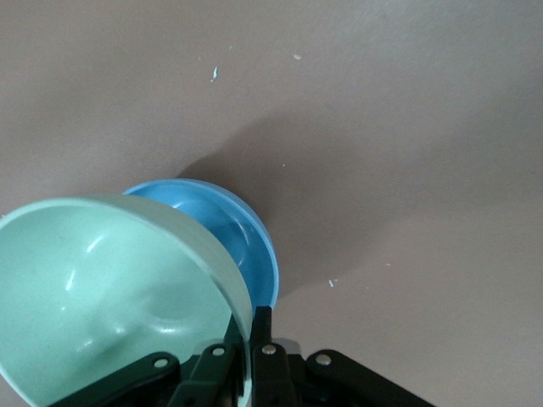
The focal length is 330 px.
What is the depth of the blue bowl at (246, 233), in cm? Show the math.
Physical size ≈ 10.7 cm
Edges: (165, 179), (278, 284)
Apparent size = sqrt((278 - 165)^2 + (284 - 179)^2) = 154 px
Depth = focal length * physical size / apparent size = 330 * 10.7 / 154 = 22.9 cm
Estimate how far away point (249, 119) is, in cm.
24.1
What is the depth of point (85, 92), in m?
0.250
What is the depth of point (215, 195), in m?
0.234
